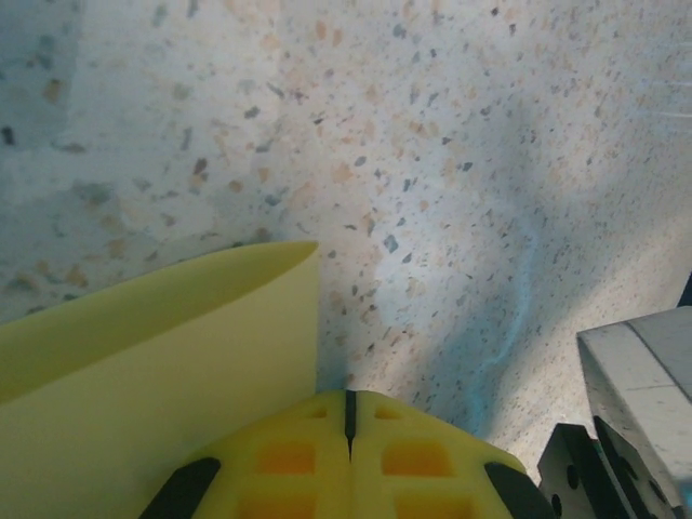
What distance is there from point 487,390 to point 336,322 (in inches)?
3.77

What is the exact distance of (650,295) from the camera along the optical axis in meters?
0.32

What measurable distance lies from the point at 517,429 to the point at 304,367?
0.16m

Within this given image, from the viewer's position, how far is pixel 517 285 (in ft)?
0.47

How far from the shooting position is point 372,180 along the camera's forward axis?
0.261 feet

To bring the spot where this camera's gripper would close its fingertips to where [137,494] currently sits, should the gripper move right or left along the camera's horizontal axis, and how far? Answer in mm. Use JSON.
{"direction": "left", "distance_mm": 32}

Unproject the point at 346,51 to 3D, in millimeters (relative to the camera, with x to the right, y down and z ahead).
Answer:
(0, -33, 66)

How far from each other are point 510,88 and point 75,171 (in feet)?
0.31

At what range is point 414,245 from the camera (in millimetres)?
95

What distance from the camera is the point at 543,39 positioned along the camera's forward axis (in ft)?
0.34

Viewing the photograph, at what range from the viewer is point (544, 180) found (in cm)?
12.9

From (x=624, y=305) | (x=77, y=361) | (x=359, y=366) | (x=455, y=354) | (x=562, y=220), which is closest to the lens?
(x=77, y=361)

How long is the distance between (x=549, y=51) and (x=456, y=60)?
40 mm

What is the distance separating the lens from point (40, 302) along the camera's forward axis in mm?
49

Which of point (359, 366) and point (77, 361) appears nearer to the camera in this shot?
point (77, 361)

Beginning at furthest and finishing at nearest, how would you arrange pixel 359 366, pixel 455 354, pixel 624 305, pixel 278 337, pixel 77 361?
pixel 624 305, pixel 455 354, pixel 359 366, pixel 278 337, pixel 77 361

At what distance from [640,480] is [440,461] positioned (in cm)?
8.2

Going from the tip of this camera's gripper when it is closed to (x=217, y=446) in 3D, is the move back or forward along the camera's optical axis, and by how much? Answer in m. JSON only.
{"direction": "back", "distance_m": 0.026}

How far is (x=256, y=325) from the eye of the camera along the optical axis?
6.7 cm

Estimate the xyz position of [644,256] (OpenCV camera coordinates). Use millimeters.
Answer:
(191, -1, 266)

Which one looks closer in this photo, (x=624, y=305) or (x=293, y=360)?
(x=293, y=360)

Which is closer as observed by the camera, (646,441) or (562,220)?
(646,441)

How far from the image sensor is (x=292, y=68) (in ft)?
0.20

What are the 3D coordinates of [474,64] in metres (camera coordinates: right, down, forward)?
(0.027, -0.041, 0.089)

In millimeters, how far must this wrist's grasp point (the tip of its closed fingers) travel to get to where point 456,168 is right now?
60

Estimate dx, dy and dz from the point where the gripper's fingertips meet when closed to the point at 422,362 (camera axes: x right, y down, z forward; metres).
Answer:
(0.020, -0.006, 0.023)

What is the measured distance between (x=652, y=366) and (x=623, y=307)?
0.23 metres
